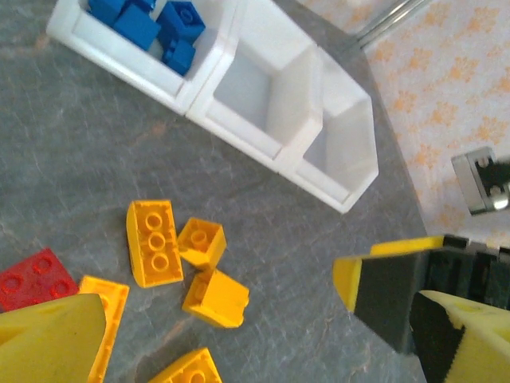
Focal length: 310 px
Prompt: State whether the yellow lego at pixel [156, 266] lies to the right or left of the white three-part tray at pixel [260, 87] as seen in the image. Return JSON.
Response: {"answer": "left"}

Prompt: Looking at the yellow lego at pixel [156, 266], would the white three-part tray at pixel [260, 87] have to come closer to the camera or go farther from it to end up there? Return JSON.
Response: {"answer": "closer"}

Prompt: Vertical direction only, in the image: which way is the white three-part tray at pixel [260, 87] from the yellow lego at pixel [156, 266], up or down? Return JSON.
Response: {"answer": "up"}

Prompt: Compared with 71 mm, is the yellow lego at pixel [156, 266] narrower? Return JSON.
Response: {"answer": true}

